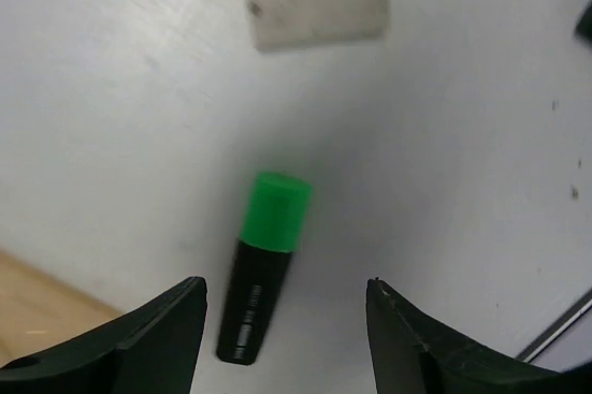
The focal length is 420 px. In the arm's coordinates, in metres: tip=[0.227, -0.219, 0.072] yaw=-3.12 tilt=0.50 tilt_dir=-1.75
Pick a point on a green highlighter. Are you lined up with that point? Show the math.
Green highlighter: pixel (264, 264)
Where the gripper would land: (277, 242)
Offset right in the image ≈ -0.005 m
Offset up in the image ≈ -0.011 m
Image right, in the arm's axes = (cos(yaw), sin(yaw)) = (cos(-3.12), sin(-3.12)) = (-1.000, -0.022)
Image up, in the arm's axes = (-sin(yaw), cos(yaw)) = (0.022, -1.000)
Move = offset right · image right + offset up · image up = -0.005 · (-1.000, -0.022) + (-0.011) · (0.022, -1.000) = (0.005, 0.011) m
Target = tip + move = (0.227, -0.219) + (0.005, 0.011) = (0.232, -0.208) m
Distance to move = √(0.005² + 0.011²) = 0.012 m
Lined up (within 0.02 m)? 0.012 < 0.02, so yes
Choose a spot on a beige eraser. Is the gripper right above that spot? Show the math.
Beige eraser: pixel (318, 12)
Where the gripper would land: (277, 242)
Offset right in the image ≈ 0.017 m
Offset up in the image ≈ 0.092 m
Image right, in the arm's axes = (cos(yaw), sin(yaw)) = (cos(-3.12), sin(-3.12)) = (-1.000, -0.022)
Image up, in the arm's axes = (-sin(yaw), cos(yaw)) = (0.022, -1.000)
Move = offset right · image right + offset up · image up = 0.017 · (-1.000, -0.022) + 0.092 · (0.022, -1.000) = (-0.015, -0.092) m
Target = tip + move = (0.227, -0.219) + (-0.015, -0.092) = (0.212, -0.311) m
Distance to move = √((-0.015)² + (-0.092)²) = 0.093 m
Lined up (within 0.02 m)? 0.093 ≥ 0.02, so no
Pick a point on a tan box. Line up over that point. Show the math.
Tan box: pixel (12, 307)
Where the gripper would land: (277, 242)
Offset right in the image ≈ -0.132 m
Offset up in the image ≈ -0.037 m
Image right, in the arm's axes = (cos(yaw), sin(yaw)) = (cos(-3.12), sin(-3.12)) = (-1.000, -0.022)
Image up, in the arm's axes = (-sin(yaw), cos(yaw)) = (0.022, -1.000)
Move = offset right · image right + offset up · image up = -0.132 · (-1.000, -0.022) + (-0.037) · (0.022, -1.000) = (0.131, 0.040) m
Target = tip + move = (0.227, -0.219) + (0.131, 0.040) = (0.358, -0.179) m
Distance to move = √(0.131² + 0.040²) = 0.137 m
Lined up already (within 0.02 m)? 0.137 ≥ 0.02, so no
